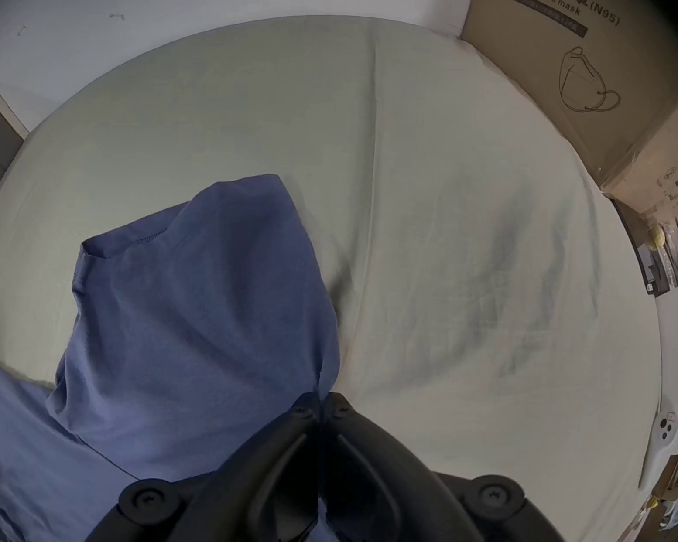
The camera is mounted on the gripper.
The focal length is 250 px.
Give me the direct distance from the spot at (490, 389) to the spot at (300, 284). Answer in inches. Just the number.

4.9

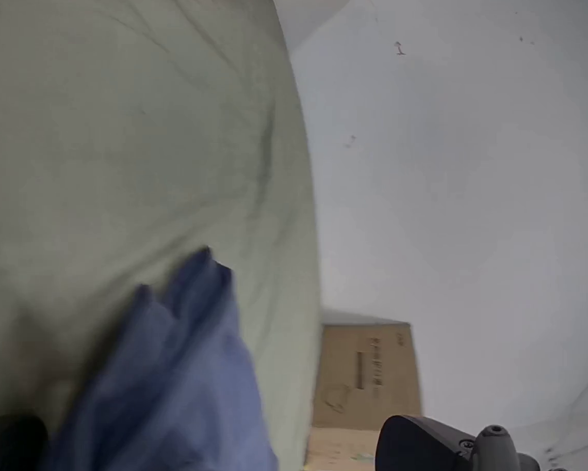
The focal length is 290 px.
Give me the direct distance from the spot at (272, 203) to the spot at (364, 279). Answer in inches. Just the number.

41.5

